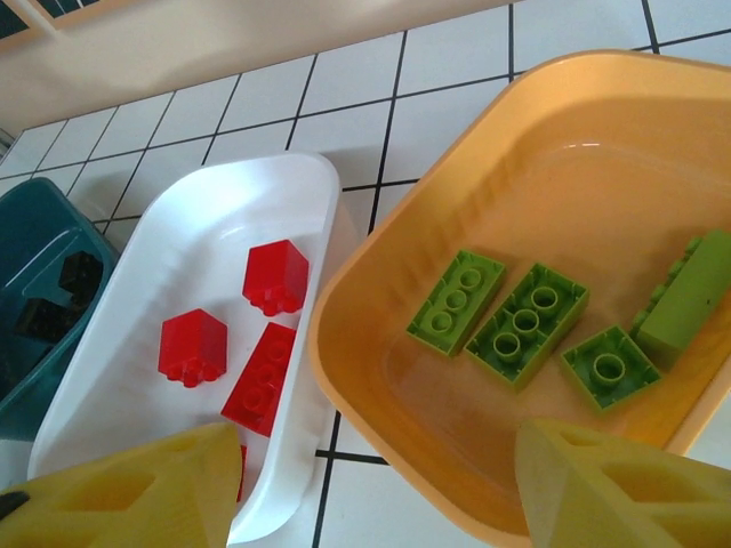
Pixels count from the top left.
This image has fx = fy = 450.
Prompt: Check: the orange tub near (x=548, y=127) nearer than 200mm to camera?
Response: No

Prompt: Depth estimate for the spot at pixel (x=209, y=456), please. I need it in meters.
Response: 0.078m

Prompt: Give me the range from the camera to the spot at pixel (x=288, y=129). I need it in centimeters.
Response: 43.3cm

